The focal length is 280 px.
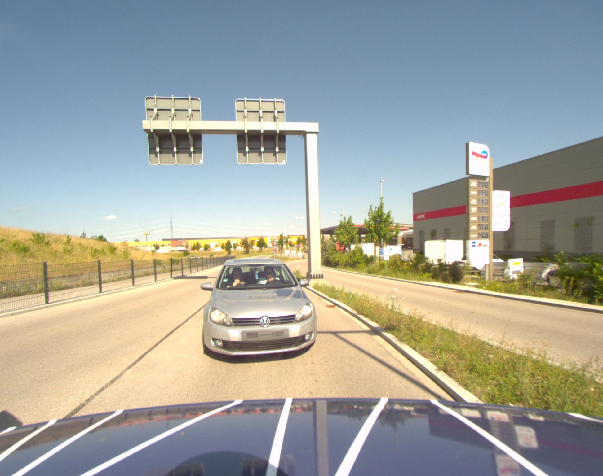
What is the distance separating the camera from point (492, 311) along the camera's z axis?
7.75m

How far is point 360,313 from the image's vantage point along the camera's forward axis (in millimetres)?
6627

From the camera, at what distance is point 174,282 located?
17112mm

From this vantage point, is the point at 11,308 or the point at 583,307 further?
the point at 11,308

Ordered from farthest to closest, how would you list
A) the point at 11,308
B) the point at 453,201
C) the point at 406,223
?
the point at 406,223
the point at 453,201
the point at 11,308

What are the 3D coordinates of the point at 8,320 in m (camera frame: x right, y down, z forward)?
(-7.77, 2.18, 6.99)

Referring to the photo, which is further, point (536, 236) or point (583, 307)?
point (536, 236)

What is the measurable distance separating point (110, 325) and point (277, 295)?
15.3 ft

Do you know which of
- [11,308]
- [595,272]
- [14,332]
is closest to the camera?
[14,332]

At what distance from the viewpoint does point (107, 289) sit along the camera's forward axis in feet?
47.1

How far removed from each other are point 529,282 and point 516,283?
111cm

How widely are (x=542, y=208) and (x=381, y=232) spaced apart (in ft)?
48.9

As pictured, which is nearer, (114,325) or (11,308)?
(114,325)

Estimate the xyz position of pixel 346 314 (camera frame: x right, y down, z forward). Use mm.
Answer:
(1161, 2005, 7319)

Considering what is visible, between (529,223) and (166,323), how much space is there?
30364 millimetres

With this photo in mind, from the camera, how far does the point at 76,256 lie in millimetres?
25265

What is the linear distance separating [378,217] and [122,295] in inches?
674

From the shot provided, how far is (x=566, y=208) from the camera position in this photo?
76.0ft

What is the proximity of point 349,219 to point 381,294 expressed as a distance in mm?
18549

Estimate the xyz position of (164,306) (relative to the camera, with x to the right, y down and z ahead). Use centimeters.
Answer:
(-458, 229, 907)

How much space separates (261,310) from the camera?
4.05 m

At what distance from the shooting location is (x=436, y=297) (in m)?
10.3

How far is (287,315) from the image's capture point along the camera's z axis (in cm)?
401
